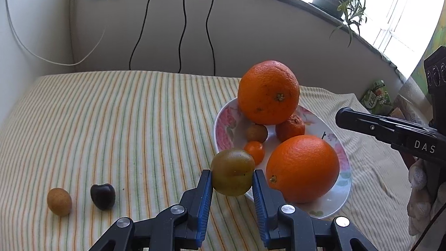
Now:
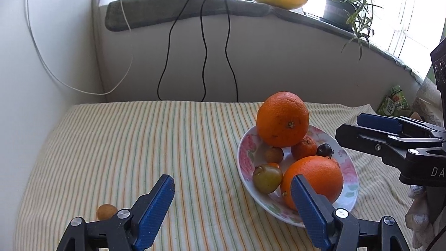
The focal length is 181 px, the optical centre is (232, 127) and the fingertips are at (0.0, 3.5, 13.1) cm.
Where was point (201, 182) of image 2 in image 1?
[169, 162]
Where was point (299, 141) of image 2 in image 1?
[286, 119]
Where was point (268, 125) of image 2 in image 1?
[253, 95]
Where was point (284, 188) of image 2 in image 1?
[271, 172]
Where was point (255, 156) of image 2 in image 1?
[235, 133]
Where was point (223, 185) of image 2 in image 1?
[196, 167]
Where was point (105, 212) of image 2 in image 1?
[54, 197]
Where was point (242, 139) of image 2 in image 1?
[220, 113]
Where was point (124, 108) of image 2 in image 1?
[90, 78]
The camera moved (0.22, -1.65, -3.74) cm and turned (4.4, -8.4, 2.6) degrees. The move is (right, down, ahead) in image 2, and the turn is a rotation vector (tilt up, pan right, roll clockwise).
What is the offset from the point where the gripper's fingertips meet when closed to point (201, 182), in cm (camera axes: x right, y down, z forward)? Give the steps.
Match in image 1: (169, 162)
Lens distortion: small
With the camera's turn undone = (169, 162) rotated by (-4.4, 8.4, -2.6) degrees = (199, 177)
Disparity in y = 177 - 182 = -5 px, too small to triangulate
Depth by eye ≈ 20.8 cm
Right of the camera ≈ -3.7 cm
Down from the camera ≈ 6.6 cm
From the fingertips = (right, down, depth) - fingertips = (-3.7, 6.6, 20.8) - (0.0, 3.5, 13.1) = (-3.7, 3.1, 7.7) cm
Would the fingertips close on that exact spot? no
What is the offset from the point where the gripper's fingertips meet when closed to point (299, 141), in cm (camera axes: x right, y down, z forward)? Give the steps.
Match in image 1: (286, 119)
Lens distortion: too large to triangulate
Depth by eye ≈ 22.7 cm
Right of the camera ≈ 8.8 cm
Down from the camera ≈ 1.9 cm
From the fingertips = (right, down, depth) - fingertips = (8.8, 1.9, 22.7) - (0.0, 3.5, 13.1) = (8.8, -1.6, 9.6) cm
Would the fingertips close on that exact spot? no
